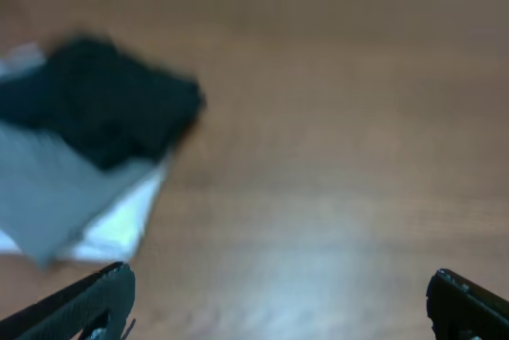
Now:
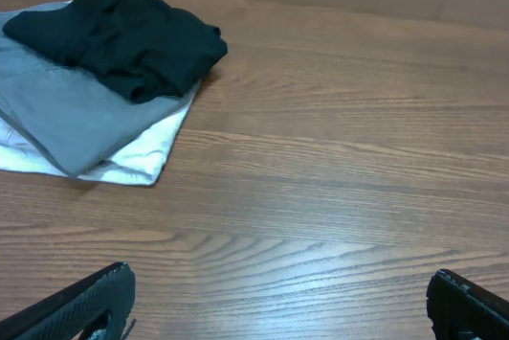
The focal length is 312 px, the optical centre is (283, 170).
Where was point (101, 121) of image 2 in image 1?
[71, 196]
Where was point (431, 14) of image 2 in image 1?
[420, 46]
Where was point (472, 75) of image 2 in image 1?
[464, 111]
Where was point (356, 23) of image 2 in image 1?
[344, 58]
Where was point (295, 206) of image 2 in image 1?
[281, 274]
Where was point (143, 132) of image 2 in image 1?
[116, 200]
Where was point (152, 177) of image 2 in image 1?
[128, 250]
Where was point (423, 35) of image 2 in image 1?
[413, 69]
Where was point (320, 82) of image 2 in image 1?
[308, 128]
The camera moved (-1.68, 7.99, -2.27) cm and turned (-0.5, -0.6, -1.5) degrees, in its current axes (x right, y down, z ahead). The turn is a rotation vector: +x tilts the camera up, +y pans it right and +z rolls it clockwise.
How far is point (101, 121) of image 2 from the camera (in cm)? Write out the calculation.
Same point in image 1: (71, 196)
Lens distortion: small
With the camera's turn undone = (71, 196) rotated by (0.5, 0.6, 1.5) degrees = (75, 188)
Parallax in y = 188 - 121 = 67 px
Pixels from centre = 188 - 170 = 18 px
Depth = (focal length * move down - pixels from centre * move ahead) / parallax = (312 * 7.99 - 18 * (-2.27)) / 67 = (2492.88 - (-40.86)) / 67 = 2533.74 / 67 = 37.8 cm
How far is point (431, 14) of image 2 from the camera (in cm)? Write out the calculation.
Same point in image 1: (420, 46)
Lens distortion: small
With the camera's turn undone = (420, 46) rotated by (0.5, 0.6, 1.5) degrees = (428, 46)
Parallax in y = 46 - 14 = 32 px
Pixels from centre = 46 - 170 = -124 px
Depth = (focal length * move down - pixels from centre * move ahead) / parallax = (312 * 7.99 - (-124) * (-2.27)) / 32 = (2492.88 - 281.48) / 32 = 2211.4 / 32 = 69.1 cm
